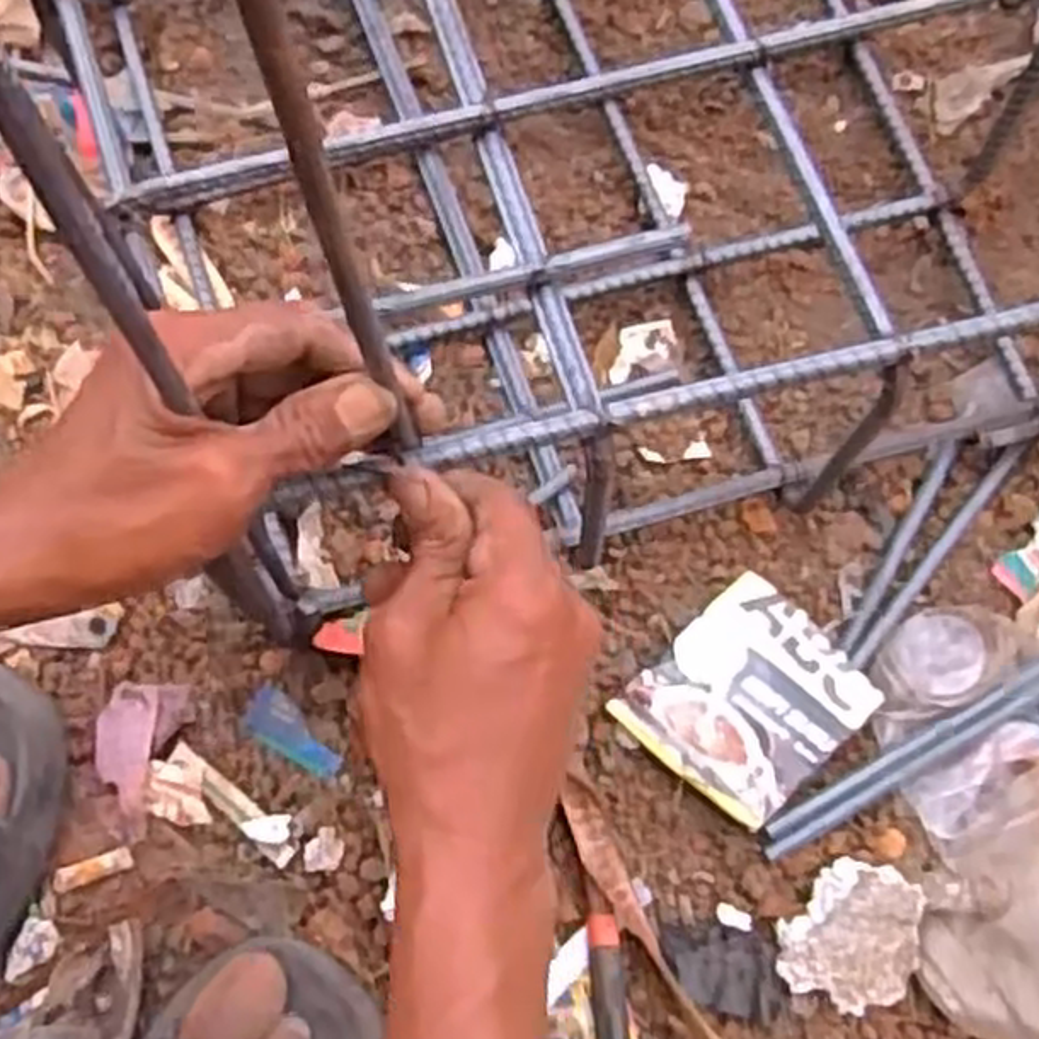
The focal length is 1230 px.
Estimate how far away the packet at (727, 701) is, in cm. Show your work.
Opposite edges: (674, 774), (821, 629)
Real span ~ 9.3 cm
Span in pixels = sqrt((821 - 674)**2 + (774 - 629)**2) = 206 px
Depth = focal length * real span / span in pixels = 1230 * 9.3 / 206 = 55.5 cm
